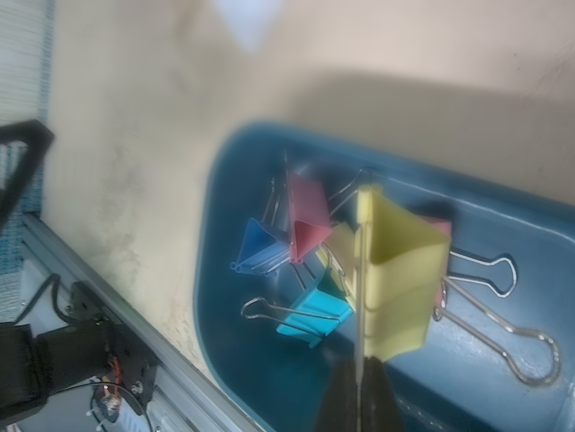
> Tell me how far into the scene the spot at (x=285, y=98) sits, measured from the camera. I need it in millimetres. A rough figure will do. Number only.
271
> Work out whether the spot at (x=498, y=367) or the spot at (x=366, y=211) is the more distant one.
spot at (x=498, y=367)
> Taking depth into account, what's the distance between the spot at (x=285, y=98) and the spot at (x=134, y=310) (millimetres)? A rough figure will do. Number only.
332
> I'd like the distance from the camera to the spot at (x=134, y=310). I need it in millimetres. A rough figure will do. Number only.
472
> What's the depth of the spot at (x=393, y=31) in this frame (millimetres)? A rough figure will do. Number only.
202
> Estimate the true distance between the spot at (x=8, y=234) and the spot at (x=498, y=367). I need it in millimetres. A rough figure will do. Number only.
770
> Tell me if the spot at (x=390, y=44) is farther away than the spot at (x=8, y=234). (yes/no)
No
